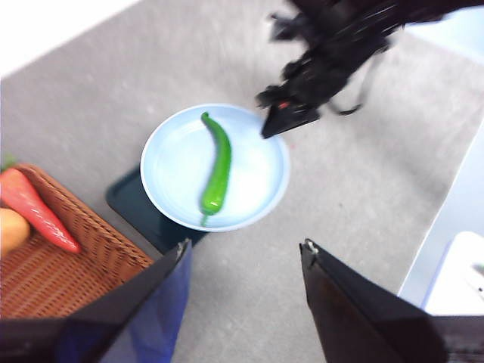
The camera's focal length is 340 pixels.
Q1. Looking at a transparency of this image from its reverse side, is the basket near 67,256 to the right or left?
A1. right

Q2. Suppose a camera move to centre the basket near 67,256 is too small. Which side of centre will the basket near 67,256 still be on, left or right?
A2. left

